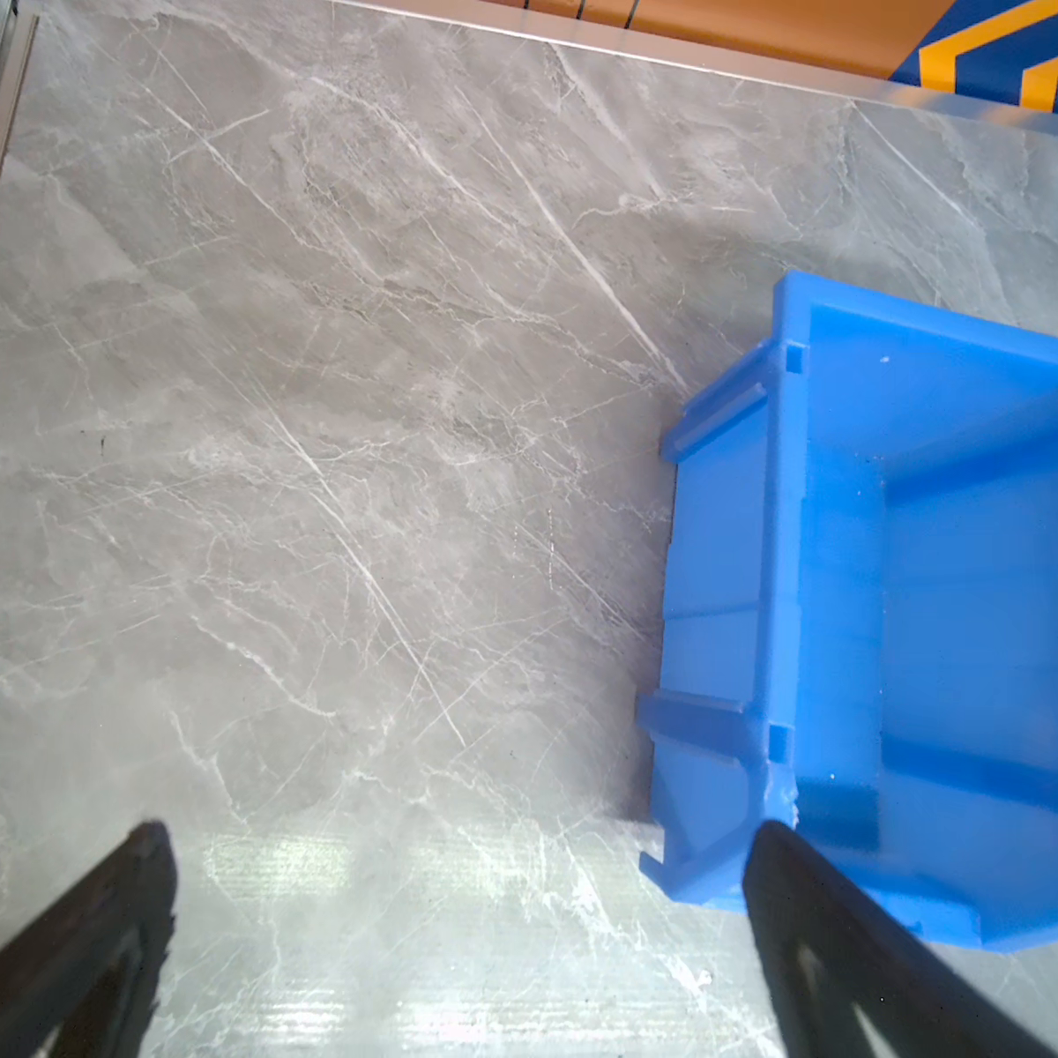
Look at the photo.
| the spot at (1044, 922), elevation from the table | 8.1 cm |
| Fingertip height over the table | 20.8 cm |
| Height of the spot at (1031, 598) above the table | 8.1 cm |
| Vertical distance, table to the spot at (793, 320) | 11.2 cm |
